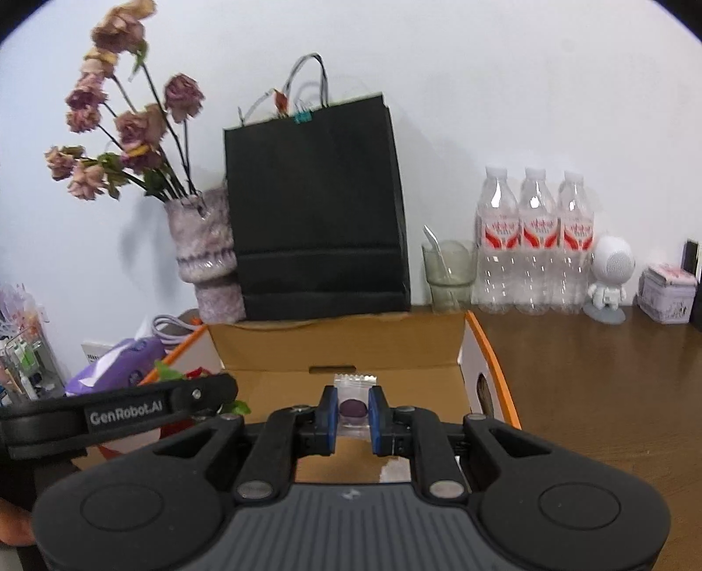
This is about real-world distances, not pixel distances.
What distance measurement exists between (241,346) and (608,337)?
20.32 inches

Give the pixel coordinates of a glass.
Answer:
(449, 272)

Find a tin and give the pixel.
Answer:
(667, 294)

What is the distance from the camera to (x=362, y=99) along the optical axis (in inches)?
13.18

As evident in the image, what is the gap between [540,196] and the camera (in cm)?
39.4

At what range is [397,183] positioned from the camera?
394 millimetres

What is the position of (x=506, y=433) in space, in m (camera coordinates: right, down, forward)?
(0.042, 0.032, 0.078)

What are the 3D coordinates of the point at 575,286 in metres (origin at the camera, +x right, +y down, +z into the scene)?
(0.352, -0.048, 0.430)

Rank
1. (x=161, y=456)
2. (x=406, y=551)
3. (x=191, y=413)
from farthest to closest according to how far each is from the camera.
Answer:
(x=191, y=413) > (x=161, y=456) > (x=406, y=551)

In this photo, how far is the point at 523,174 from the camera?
0.420 metres

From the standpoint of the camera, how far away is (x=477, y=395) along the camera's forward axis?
11.36 inches

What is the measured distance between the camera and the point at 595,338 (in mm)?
374

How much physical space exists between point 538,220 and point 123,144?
1.956 feet

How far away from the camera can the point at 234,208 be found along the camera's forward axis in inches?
17.39

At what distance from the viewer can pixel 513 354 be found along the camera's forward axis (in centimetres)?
37.6

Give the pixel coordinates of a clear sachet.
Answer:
(353,408)

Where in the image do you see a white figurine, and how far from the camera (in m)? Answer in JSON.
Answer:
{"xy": [610, 281], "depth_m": 0.392}

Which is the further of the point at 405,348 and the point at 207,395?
the point at 405,348

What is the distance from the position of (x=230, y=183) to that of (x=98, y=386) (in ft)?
1.077

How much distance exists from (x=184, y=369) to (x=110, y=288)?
0.680m

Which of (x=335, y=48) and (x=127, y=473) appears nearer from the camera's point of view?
(x=127, y=473)
